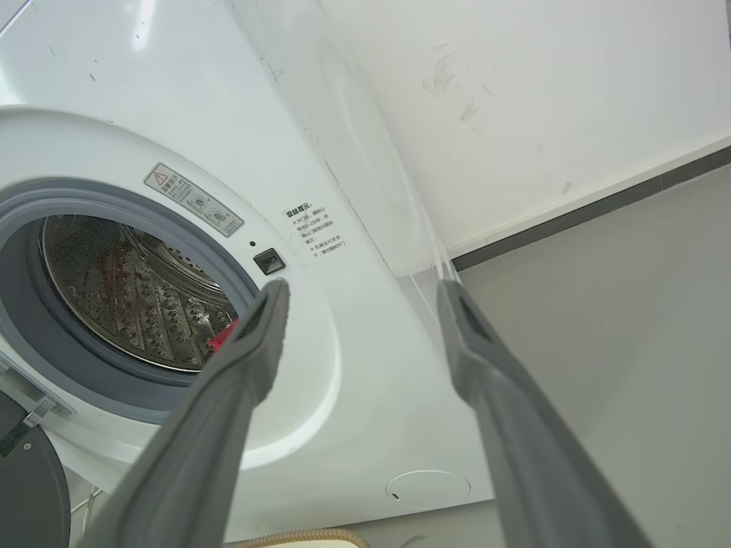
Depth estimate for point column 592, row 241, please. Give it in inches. about 33.9 in
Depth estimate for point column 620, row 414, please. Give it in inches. about 21.8 in
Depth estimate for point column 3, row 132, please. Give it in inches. about 11.2 in
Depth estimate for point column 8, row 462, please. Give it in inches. about 16.9 in
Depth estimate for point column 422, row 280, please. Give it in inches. about 17.5 in
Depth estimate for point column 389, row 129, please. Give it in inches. about 32.9 in
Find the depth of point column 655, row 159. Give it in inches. about 32.4 in
